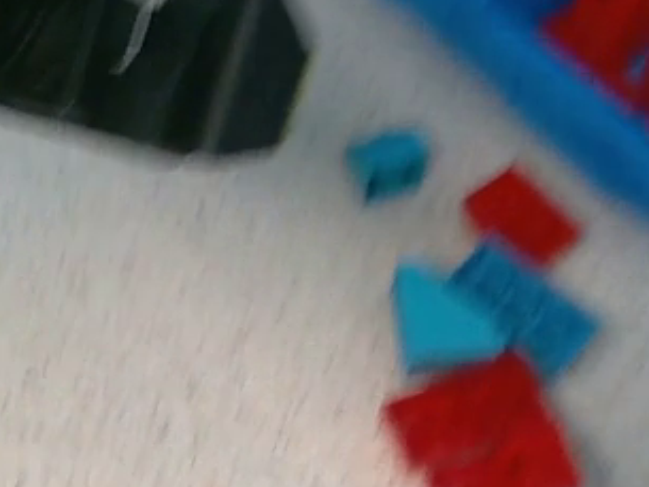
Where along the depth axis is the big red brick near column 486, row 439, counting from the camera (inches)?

14.2

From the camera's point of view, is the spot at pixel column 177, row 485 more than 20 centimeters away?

Yep

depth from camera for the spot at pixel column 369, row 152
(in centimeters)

42.6

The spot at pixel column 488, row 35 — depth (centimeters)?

42.1

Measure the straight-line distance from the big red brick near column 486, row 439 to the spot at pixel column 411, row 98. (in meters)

0.195

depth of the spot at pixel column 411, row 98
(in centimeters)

47.1

